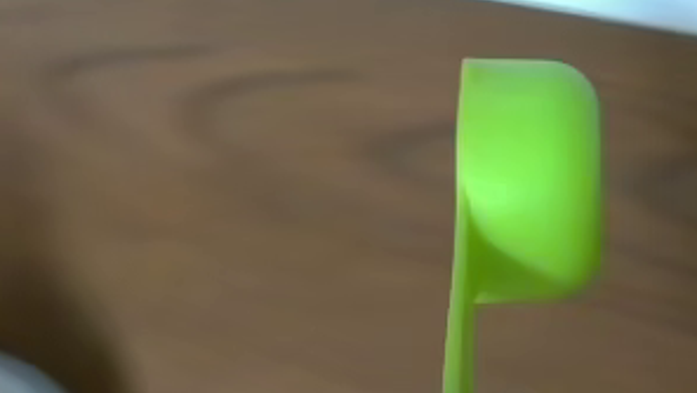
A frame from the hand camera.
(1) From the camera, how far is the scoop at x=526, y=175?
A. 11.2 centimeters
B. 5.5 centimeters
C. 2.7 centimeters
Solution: A.
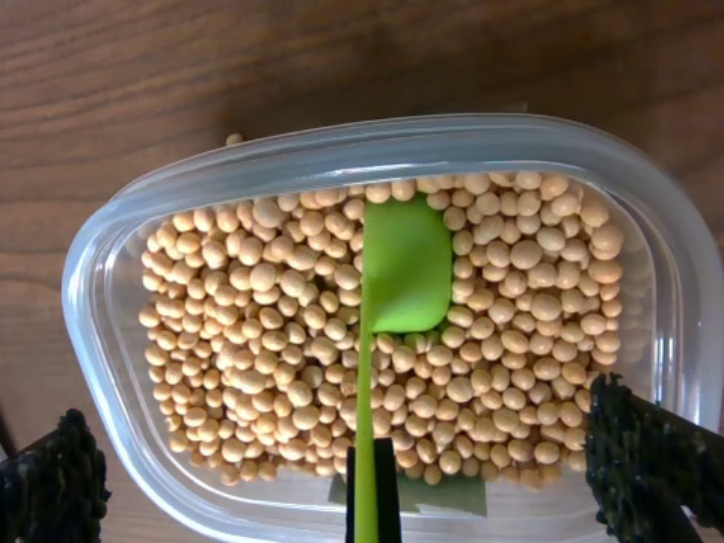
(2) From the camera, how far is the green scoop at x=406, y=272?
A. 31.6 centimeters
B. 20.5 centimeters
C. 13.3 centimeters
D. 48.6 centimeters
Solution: C.
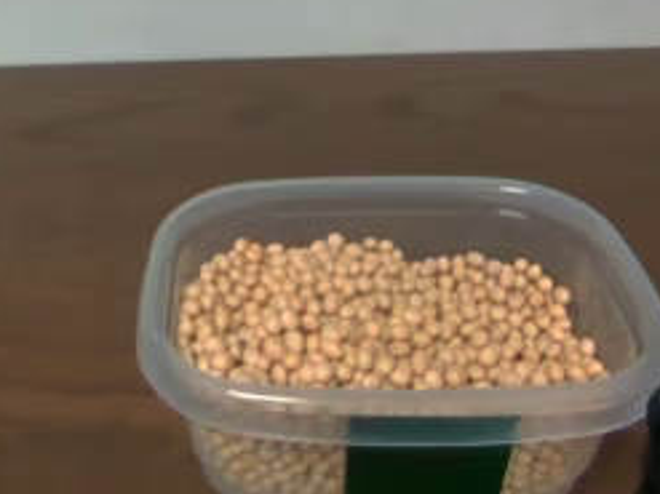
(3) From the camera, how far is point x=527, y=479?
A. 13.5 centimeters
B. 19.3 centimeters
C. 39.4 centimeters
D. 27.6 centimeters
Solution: D.
